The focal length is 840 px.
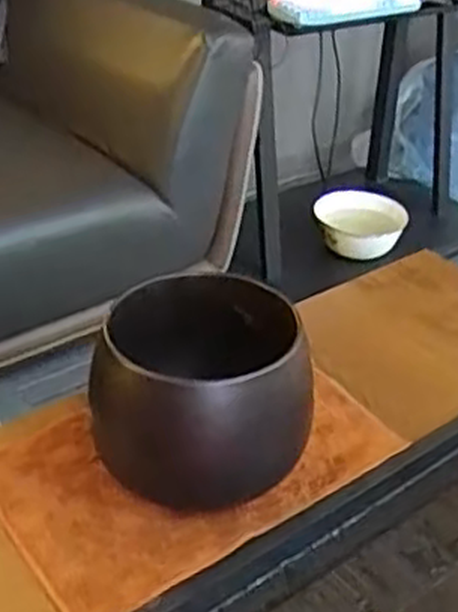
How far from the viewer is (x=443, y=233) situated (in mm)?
1932

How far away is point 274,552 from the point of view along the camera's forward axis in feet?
1.81

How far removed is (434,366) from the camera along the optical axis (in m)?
0.73

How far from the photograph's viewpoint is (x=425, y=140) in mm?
2292

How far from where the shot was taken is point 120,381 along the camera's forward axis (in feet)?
1.78

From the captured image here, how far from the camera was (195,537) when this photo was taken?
547mm

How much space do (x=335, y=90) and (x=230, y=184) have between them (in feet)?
2.88

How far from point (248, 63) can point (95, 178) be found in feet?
1.26

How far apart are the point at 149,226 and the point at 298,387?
815mm

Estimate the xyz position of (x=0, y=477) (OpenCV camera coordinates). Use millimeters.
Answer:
(-156, 117, 590)

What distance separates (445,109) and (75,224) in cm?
102.9

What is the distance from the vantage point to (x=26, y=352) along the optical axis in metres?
1.32

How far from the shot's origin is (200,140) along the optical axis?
4.849ft

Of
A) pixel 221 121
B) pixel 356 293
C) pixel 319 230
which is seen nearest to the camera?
pixel 356 293

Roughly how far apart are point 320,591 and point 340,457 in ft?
0.35

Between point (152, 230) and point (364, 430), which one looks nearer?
point (364, 430)

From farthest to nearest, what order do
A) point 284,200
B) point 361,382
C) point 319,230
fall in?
point 284,200 → point 319,230 → point 361,382

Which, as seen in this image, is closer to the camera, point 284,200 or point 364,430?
point 364,430

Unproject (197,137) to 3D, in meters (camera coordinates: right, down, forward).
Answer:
(-0.055, -0.298, 1.473)

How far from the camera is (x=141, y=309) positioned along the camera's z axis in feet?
1.89

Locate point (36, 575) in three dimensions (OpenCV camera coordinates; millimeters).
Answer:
(-115, 161, 517)

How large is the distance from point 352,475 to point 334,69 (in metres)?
1.73
